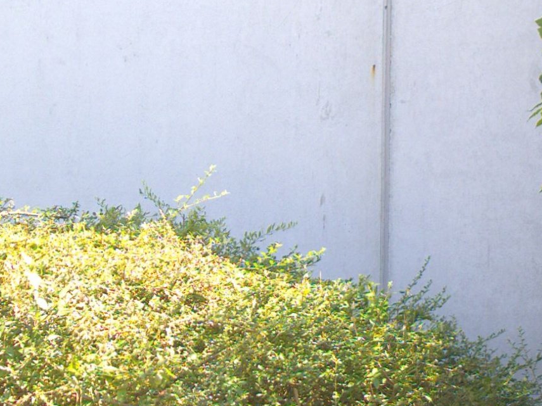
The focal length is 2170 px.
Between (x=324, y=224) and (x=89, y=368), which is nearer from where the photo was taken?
(x=89, y=368)

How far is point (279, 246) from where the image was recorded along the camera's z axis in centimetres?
638

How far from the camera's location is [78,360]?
5082 mm

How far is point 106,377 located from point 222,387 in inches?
10.9

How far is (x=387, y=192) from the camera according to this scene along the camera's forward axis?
7493 millimetres

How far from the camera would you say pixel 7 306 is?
5.43 metres

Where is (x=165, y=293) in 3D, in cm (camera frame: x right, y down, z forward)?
(-27, 23, 547)

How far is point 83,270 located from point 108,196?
2.41 m

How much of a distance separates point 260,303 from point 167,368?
798 millimetres

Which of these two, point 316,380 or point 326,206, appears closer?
point 316,380

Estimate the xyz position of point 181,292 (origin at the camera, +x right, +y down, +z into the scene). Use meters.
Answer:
(-0.22, 0.23, 5.46)

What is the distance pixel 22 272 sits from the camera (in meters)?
5.40

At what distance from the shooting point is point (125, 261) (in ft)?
20.6

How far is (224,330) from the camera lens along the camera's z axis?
16.8 feet

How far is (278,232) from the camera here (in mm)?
7710

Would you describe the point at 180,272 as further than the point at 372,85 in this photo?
No

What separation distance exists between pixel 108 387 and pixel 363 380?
66cm

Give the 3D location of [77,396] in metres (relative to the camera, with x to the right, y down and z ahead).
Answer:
(-0.45, 0.45, 5.04)

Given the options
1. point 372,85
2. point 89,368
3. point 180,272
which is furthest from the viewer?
point 372,85

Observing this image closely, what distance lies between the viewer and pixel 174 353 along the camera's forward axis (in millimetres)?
5102

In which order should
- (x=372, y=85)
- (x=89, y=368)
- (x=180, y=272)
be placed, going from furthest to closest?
1. (x=372, y=85)
2. (x=180, y=272)
3. (x=89, y=368)

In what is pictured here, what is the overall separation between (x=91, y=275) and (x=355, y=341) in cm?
72

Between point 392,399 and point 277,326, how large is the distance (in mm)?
369
